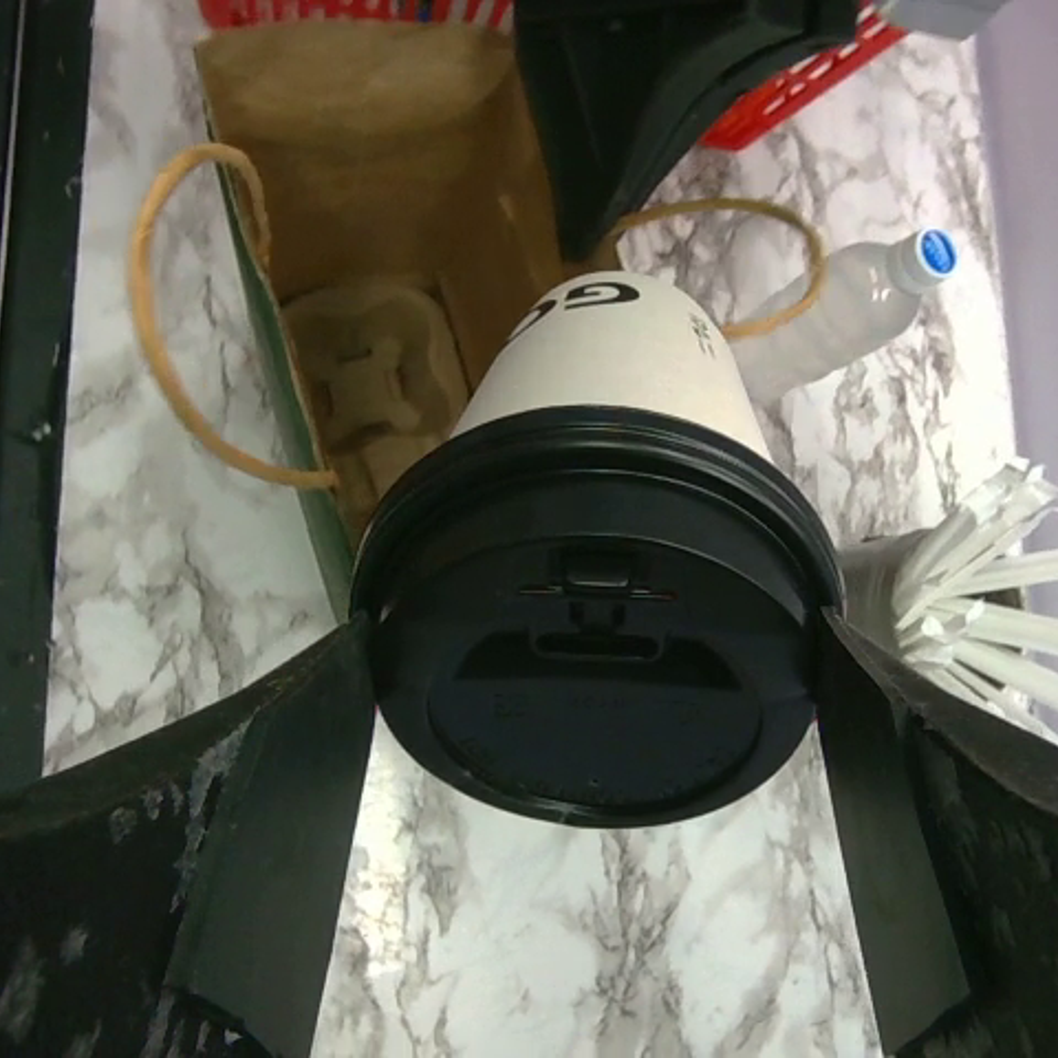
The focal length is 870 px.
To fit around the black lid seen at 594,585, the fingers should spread 7.7 centimeters.
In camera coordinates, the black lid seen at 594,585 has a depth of 13.0 centimeters.
